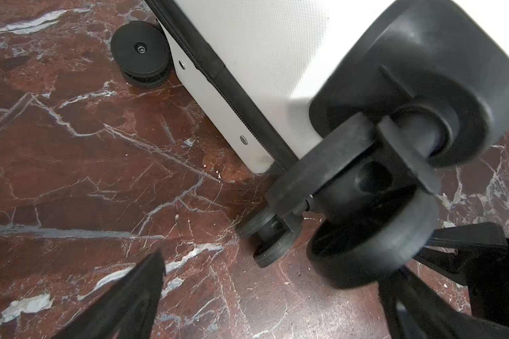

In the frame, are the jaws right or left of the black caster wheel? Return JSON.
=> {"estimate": "right"}
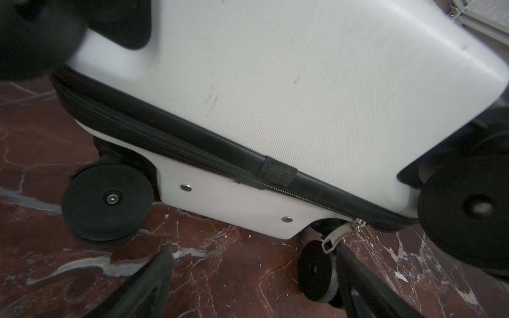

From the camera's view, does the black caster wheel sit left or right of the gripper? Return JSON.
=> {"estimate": "left"}
